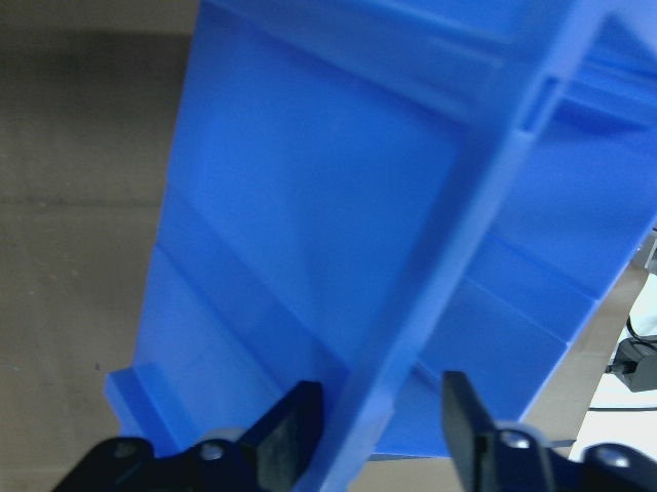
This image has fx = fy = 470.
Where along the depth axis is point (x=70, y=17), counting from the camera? The depth is 259 mm.
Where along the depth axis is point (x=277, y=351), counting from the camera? The depth is 171 mm.
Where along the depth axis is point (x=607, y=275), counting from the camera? The depth is 258 mm.
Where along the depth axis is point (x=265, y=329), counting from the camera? The depth is 176 mm.
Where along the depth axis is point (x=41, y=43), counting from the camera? The depth is 262 mm.
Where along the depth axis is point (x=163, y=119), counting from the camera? The depth is 288 mm.
